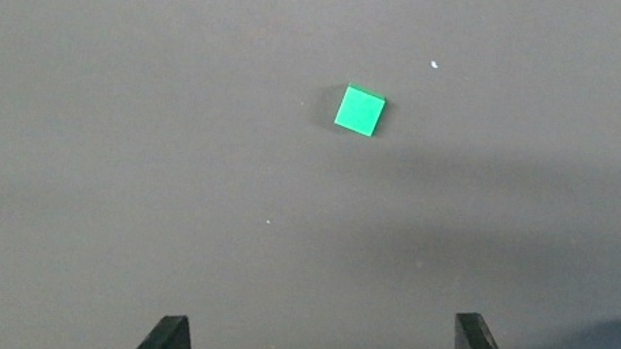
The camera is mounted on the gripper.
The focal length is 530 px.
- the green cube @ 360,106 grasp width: 3.7 cm
